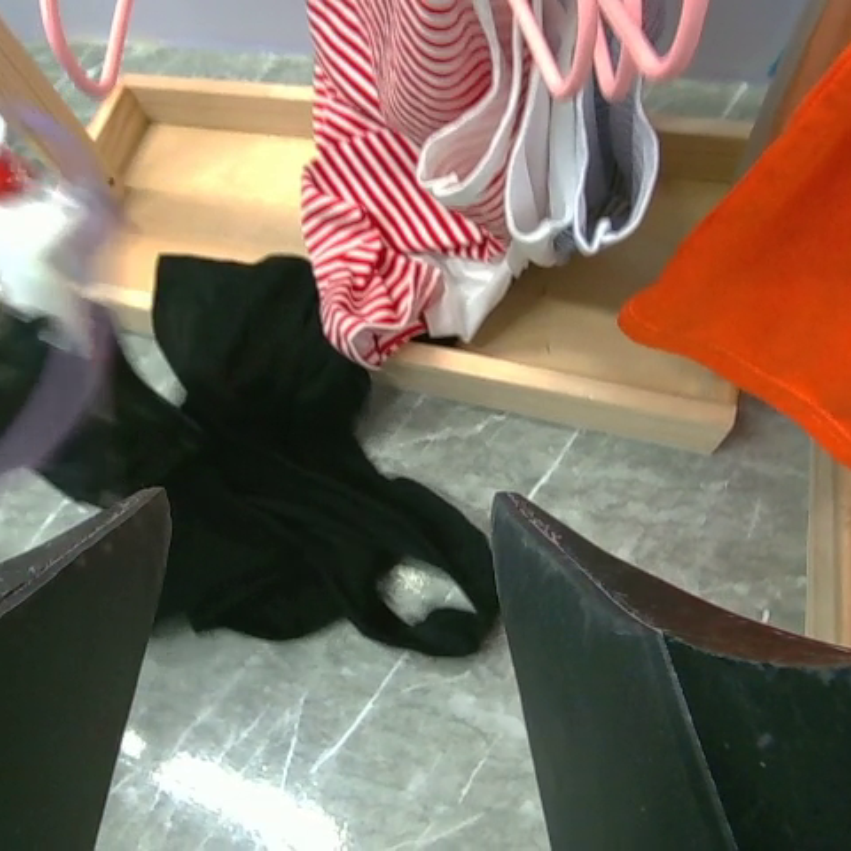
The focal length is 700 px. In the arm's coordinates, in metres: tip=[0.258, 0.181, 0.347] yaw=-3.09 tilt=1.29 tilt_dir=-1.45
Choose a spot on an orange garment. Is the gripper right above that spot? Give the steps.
Orange garment: at (780, 293)
Going straight down, the gripper lands at: (469, 652)
Offset right in the image ~ 0.152 m
Offset up in the image ~ 0.120 m
Image right, in the arm's axes = (cos(yaw), sin(yaw)) = (cos(-3.09), sin(-3.09)) = (-0.999, -0.052)
Image up, in the arm's axes = (-sin(yaw), cos(yaw)) = (0.052, -0.999)
Move = offset right * image right + offset up * image up = 0.152 * (-0.999, -0.052) + 0.120 * (0.052, -0.999) = (-0.146, -0.128) m
New position = tip + move = (0.258, 0.181) + (-0.146, -0.128) = (0.112, 0.053) m
Distance to move = sqrt((-0.146)**2 + (-0.128)**2) = 0.194 m
Lined up (within 0.02 m)? 0.194 >= 0.02, so no
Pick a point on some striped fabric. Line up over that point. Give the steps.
Striped fabric: at (401, 70)
Going straight down, the gripper lands at: (469, 652)
Offset right in the image ~ 0.007 m (as if seen from straight overhead; perspective puts the point's pixel left of the landing spot)
Offset up in the image ~ 0.221 m
Image right, in the arm's axes = (cos(yaw), sin(yaw)) = (cos(-3.09), sin(-3.09)) = (-0.999, -0.052)
Image up, in the arm's axes = (-sin(yaw), cos(yaw)) = (0.052, -0.999)
Move = offset right * image right + offset up * image up = 0.007 * (-0.999, -0.052) + 0.221 * (0.052, -0.999) = (0.004, -0.221) m
New position = tip + move = (0.258, 0.181) + (0.004, -0.221) = (0.262, -0.040) m
Distance to move = sqrt(0.004**2 + (-0.221)**2) = 0.221 m
Lined up to begin with (within 0.02 m)? 0.221 >= 0.02, so no
